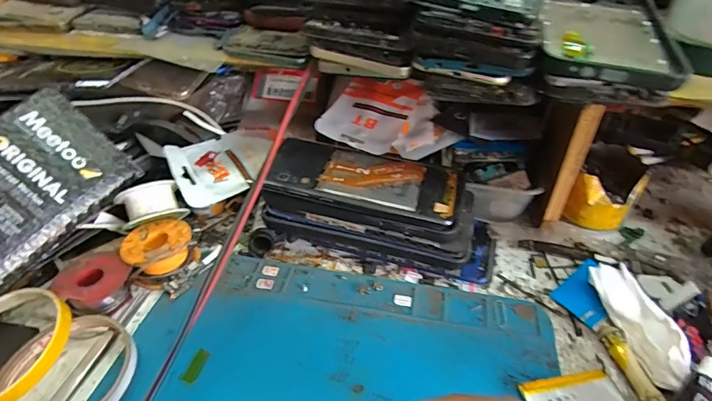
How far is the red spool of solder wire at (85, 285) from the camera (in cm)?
32.8
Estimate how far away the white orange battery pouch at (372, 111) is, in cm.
40.7
